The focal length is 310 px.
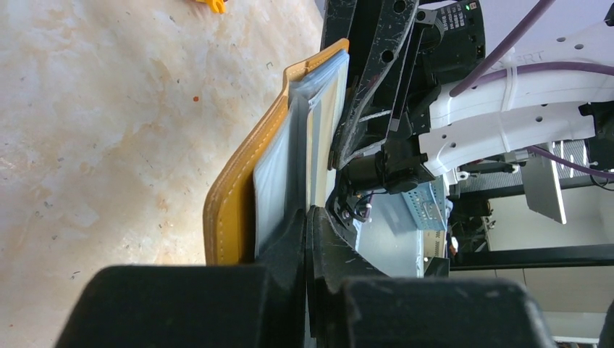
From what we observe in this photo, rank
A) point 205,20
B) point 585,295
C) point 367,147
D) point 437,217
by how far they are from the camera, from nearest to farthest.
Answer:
1. point 367,147
2. point 205,20
3. point 437,217
4. point 585,295

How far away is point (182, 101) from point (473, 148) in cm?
37.2

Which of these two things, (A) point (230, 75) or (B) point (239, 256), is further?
(A) point (230, 75)

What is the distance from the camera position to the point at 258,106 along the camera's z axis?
0.38 meters

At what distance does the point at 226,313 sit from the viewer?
3.1 centimetres

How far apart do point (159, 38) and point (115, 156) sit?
0.385 ft

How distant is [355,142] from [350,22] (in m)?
0.08

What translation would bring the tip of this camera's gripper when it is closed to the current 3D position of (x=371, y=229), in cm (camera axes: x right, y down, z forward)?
(12.1, 9.3, 48.8)

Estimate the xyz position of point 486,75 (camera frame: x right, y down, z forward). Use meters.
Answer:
(0.182, -0.102, 0.323)

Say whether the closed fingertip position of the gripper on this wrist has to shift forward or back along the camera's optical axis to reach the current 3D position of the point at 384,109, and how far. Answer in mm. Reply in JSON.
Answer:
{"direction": "forward", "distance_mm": 80}

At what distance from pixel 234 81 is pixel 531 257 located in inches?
184.71

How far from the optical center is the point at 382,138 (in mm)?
237

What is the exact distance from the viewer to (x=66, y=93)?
0.652 ft

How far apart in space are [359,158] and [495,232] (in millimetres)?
5075

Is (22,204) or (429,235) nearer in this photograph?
(22,204)

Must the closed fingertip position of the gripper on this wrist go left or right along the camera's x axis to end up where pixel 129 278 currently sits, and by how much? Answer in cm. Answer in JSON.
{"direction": "left", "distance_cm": 2.0}

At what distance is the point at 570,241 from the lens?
161.72 inches

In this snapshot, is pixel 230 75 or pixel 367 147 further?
pixel 230 75

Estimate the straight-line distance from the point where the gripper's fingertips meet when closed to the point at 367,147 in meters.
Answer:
0.10

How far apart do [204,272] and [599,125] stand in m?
0.46

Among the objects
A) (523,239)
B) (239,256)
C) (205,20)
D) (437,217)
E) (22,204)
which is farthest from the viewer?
(523,239)

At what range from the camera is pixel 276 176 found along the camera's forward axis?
0.10m

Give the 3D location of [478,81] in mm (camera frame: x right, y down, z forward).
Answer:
(172, -96, 322)

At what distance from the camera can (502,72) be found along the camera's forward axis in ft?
1.05

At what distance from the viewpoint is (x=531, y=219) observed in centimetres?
454.4

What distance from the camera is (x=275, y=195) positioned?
0.337 ft

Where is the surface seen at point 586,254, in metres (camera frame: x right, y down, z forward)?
(3.214, 0.938, 3.628)
